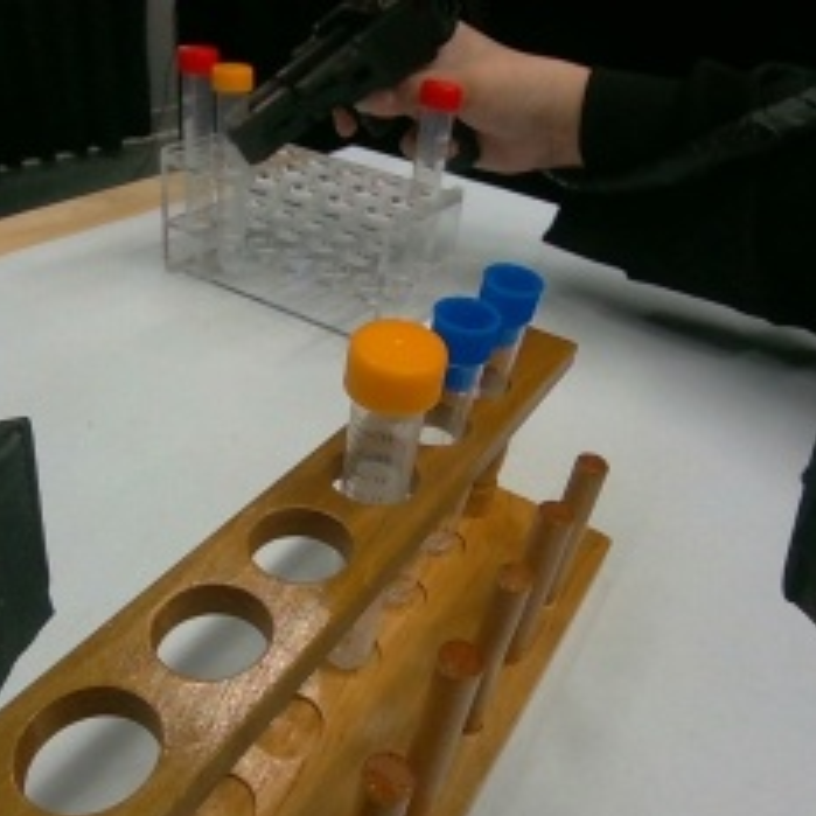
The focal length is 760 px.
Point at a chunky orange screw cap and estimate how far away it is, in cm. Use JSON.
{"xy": [397, 351], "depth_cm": 15.6}
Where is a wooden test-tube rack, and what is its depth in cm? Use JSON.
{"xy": [257, 709], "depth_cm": 13.2}
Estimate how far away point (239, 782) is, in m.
0.191
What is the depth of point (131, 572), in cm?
26.6
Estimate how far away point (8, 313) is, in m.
0.407
